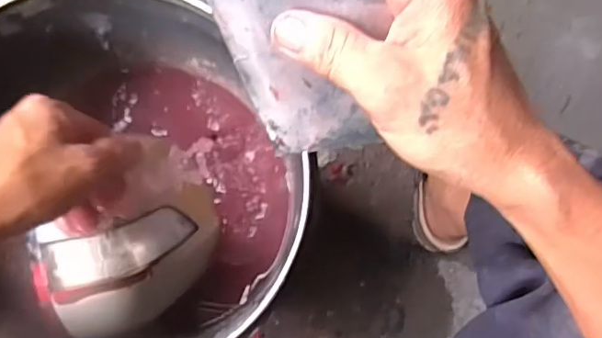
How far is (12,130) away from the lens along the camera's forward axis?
345 millimetres

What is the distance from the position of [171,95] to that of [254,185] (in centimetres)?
12.6

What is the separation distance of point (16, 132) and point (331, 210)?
1.568 ft

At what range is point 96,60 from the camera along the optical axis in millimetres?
648

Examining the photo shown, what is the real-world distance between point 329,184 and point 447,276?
21.7cm

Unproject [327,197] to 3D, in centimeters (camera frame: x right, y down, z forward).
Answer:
(3.9, 4.2, 76.8)

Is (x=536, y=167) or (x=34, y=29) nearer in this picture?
(x=536, y=167)

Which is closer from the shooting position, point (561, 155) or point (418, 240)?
point (561, 155)

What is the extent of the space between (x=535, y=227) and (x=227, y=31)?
176mm

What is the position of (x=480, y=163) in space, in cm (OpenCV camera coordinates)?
(7.7, -0.2, 23.0)

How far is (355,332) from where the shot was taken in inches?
29.39

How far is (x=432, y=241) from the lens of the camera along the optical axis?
75.9 cm

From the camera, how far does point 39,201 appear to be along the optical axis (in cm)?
33.0

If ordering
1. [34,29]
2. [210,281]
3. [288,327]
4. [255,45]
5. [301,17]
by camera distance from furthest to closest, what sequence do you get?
[288,327], [210,281], [34,29], [255,45], [301,17]

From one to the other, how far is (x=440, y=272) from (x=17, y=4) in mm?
596

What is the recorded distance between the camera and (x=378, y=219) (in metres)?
0.768

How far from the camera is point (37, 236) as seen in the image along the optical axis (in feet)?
1.403

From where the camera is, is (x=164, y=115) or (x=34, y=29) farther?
(x=164, y=115)

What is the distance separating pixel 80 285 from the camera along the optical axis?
43.8cm

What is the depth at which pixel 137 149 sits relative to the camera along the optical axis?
0.408m

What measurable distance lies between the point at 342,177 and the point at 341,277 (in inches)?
5.69

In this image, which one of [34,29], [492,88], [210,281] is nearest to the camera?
[492,88]

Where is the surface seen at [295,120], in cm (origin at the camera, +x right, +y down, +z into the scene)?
(-0.2, -2.5, 30.5)
